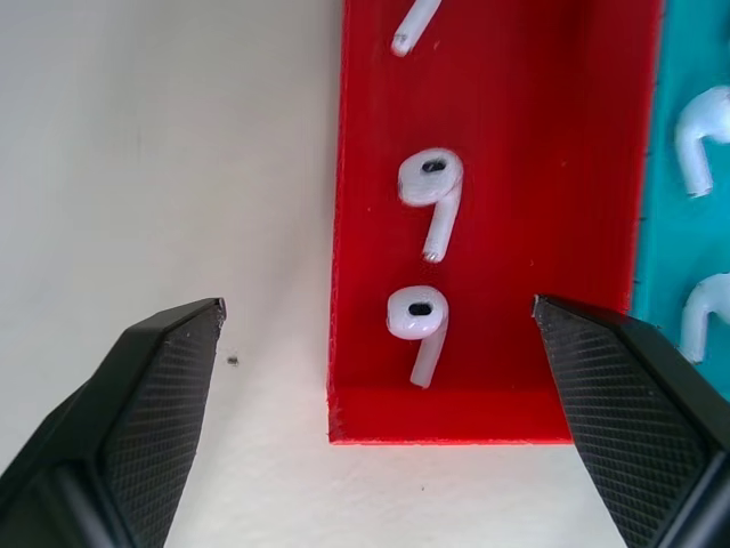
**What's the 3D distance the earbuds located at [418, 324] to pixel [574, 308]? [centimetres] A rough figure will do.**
5cm

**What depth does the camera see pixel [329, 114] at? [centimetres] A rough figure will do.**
16cm

